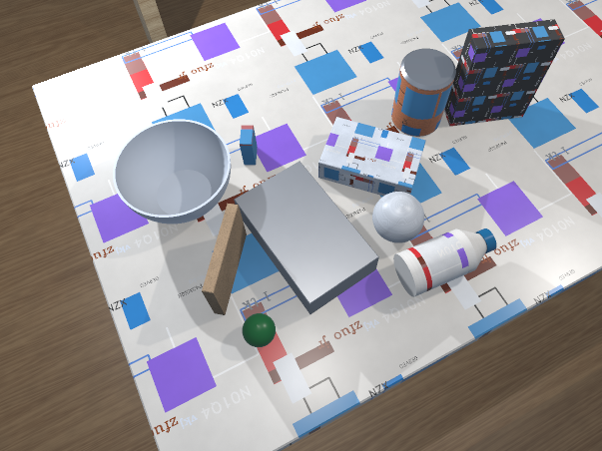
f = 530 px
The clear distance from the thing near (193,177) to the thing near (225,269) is 2.4 centimetres.
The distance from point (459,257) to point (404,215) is 8.3 centimetres.
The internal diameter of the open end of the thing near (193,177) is 14.3 centimetres.
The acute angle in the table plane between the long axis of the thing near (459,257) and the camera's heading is 71 deg.
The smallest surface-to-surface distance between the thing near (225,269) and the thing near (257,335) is 3.1 centimetres.
